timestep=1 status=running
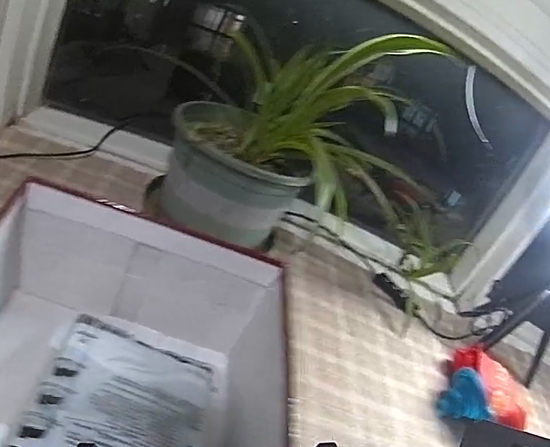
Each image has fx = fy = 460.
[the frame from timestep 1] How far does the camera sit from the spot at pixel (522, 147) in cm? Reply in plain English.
Roughly 57.7 centimetres.

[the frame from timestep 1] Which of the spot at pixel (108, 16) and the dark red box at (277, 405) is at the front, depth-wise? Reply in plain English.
Looks like the dark red box at (277, 405).

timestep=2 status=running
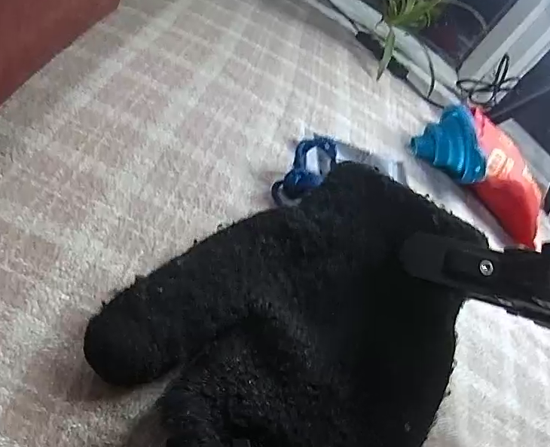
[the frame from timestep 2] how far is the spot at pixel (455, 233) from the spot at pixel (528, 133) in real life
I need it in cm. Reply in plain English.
Around 50.4 centimetres.

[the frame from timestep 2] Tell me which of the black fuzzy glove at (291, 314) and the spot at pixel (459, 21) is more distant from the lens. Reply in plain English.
The spot at pixel (459, 21) is farther.

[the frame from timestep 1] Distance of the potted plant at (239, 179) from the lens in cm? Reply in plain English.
Its depth is about 40.9 centimetres.

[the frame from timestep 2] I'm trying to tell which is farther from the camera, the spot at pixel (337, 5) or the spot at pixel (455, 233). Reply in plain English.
The spot at pixel (337, 5) is the farther one.

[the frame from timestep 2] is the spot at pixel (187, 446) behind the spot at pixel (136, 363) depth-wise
no

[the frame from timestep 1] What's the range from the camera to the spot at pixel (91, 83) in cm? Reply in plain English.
Its depth is about 54.9 centimetres.

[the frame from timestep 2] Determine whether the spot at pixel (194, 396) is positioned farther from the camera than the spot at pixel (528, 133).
no

